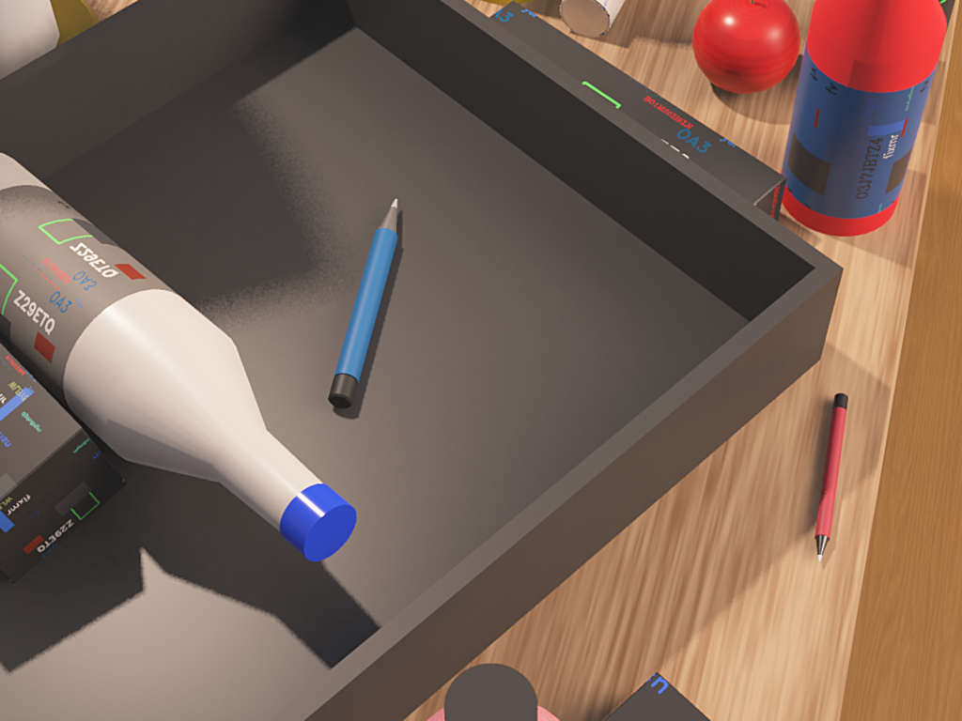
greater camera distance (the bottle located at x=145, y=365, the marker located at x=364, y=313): The marker.
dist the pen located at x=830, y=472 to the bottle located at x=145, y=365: 13.2 inches.
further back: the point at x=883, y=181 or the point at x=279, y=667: The point at x=883, y=181.
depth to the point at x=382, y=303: 34.4 inches.
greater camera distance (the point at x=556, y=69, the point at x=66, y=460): The point at x=556, y=69.
